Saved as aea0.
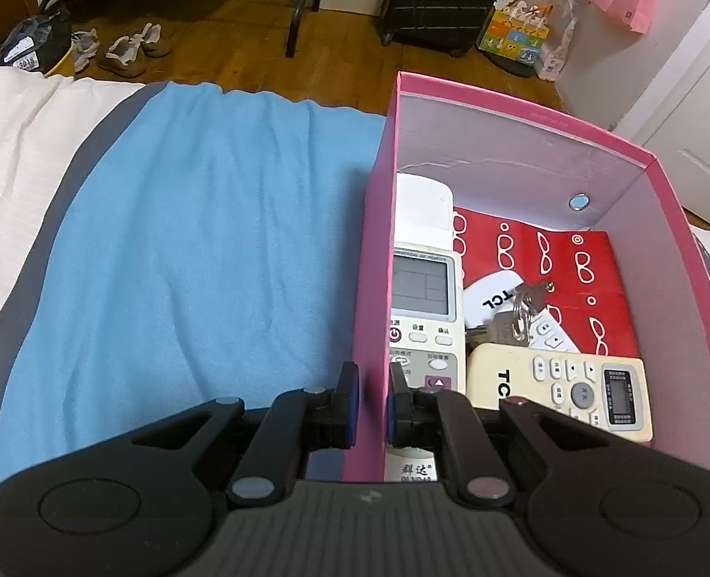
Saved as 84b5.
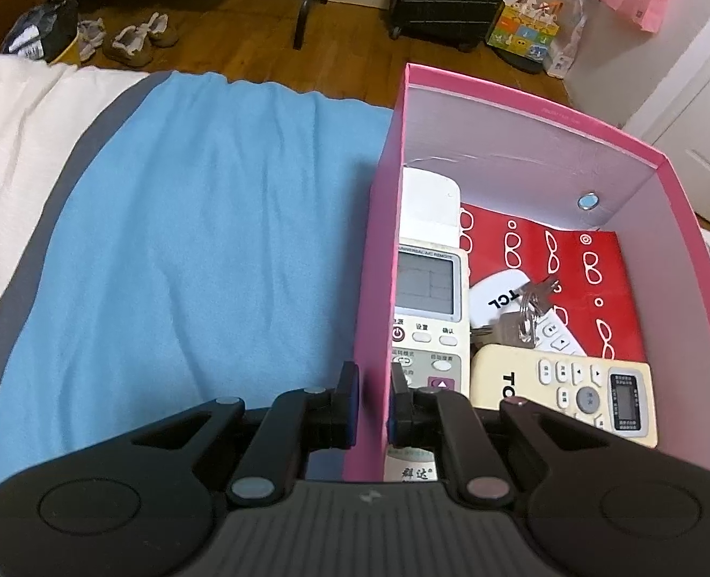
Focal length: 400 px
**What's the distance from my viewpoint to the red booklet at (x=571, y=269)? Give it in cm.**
26.3 centimetres

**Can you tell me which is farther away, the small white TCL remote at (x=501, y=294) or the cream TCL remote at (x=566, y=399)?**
the small white TCL remote

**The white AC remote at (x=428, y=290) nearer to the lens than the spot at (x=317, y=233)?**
yes

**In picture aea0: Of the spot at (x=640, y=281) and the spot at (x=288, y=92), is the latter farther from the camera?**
yes

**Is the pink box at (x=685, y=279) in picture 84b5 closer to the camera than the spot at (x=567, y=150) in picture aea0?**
yes

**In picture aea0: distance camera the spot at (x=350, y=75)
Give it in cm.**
108.1 centimetres

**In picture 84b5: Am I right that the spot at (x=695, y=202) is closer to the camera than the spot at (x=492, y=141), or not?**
no

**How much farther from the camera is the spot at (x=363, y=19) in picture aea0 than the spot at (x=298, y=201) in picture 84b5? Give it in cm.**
100.4 centimetres

